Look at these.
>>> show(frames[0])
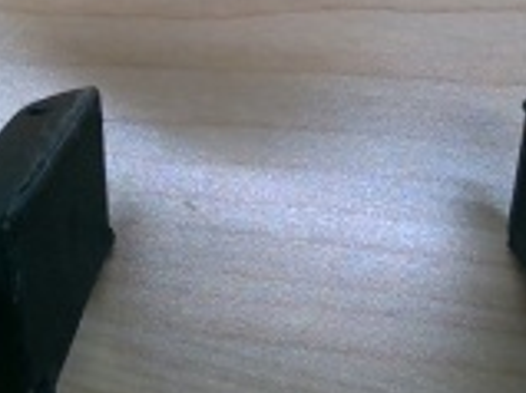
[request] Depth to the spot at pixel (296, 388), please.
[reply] 10.1 centimeters
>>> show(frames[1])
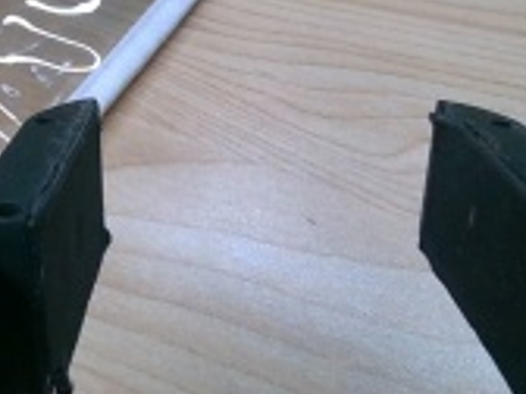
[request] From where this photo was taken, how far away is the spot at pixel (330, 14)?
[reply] 21.5 centimeters
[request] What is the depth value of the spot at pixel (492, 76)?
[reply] 19.6 centimeters
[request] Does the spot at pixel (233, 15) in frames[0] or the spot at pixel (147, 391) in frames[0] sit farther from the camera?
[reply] the spot at pixel (233, 15) in frames[0]
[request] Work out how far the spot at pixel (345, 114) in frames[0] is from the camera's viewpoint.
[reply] 11.7 centimeters
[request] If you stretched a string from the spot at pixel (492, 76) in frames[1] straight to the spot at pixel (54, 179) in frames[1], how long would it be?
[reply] 15.0 centimeters
